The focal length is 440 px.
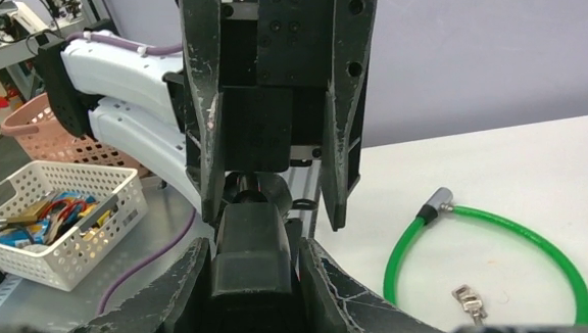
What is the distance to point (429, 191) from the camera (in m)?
0.607

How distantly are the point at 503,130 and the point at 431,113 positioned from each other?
110mm

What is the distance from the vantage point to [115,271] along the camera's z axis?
621mm

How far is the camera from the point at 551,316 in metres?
0.409

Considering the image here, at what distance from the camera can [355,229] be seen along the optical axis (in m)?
0.580

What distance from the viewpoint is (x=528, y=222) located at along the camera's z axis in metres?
0.516

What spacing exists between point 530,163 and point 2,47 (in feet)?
2.599

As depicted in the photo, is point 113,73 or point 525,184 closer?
point 113,73

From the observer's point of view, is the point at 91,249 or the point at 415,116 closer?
the point at 91,249

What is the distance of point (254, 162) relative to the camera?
0.835 feet

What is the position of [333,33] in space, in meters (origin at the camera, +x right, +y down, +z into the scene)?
(0.019, -0.067, 0.230)

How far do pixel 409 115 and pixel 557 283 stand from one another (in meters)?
0.373

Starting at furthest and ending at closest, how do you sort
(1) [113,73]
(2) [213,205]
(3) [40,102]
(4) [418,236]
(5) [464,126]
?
(3) [40,102] → (5) [464,126] → (4) [418,236] → (1) [113,73] → (2) [213,205]

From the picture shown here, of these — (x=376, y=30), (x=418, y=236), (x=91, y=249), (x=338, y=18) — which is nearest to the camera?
(x=338, y=18)

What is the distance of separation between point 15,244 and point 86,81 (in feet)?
1.180

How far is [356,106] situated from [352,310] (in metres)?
0.147

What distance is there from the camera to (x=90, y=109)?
510 millimetres

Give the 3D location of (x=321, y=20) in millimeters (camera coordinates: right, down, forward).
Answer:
(13, -75, 236)

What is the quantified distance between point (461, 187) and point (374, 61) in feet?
0.787

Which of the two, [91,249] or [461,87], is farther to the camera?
[461,87]

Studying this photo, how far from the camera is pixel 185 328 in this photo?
90 mm

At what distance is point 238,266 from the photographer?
10.9cm

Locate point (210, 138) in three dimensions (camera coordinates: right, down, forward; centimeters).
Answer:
(-3.8, -1.3, 20.0)
